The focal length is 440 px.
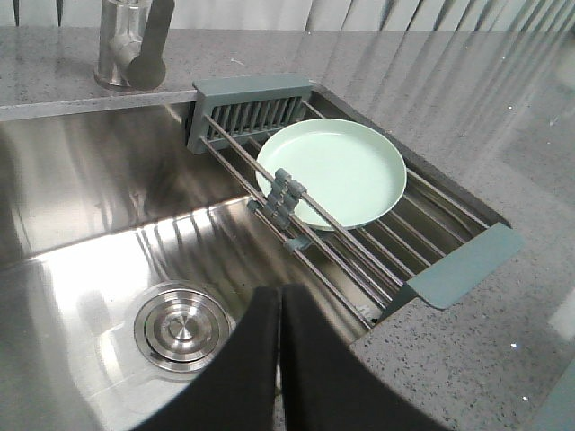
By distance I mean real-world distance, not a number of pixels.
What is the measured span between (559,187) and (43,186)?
2.134 feet

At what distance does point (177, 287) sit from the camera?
1.787 ft

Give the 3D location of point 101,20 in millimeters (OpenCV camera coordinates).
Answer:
(-178, -183, 461)

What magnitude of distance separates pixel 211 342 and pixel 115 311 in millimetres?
113

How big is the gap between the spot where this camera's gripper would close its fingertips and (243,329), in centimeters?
3.4

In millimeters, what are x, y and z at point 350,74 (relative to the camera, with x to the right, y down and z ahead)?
(128, -207, 746)

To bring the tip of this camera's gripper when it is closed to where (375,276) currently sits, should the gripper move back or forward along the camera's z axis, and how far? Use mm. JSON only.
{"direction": "forward", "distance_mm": 299}

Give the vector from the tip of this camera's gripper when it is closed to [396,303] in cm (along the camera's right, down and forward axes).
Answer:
(10.4, 6.1, 26.0)

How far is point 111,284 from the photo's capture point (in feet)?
1.71

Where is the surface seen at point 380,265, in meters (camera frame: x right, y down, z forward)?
(0.096, 0.062, 0.403)

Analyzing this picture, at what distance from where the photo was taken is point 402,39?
98.8 centimetres

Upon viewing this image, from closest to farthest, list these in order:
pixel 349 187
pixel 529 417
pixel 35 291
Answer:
1. pixel 529 417
2. pixel 35 291
3. pixel 349 187

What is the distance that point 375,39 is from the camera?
0.93 metres

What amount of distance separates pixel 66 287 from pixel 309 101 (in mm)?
420

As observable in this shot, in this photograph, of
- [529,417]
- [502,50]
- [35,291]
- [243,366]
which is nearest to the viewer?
[243,366]

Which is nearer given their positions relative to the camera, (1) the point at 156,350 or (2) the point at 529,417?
(2) the point at 529,417

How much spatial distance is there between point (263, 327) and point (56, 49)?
1.718ft

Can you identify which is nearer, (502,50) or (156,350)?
(156,350)

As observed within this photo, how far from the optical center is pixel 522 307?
0.40m

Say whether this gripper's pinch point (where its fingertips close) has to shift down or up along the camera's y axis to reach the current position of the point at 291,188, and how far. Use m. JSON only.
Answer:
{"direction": "up", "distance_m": 0.040}

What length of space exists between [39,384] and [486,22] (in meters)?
1.34

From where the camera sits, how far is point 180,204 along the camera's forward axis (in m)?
0.61

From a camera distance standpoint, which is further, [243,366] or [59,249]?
[59,249]

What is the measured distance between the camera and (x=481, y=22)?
1.23m

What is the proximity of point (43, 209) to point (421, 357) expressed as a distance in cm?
41.2

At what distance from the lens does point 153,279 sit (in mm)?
542

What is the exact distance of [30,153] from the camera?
0.45 meters
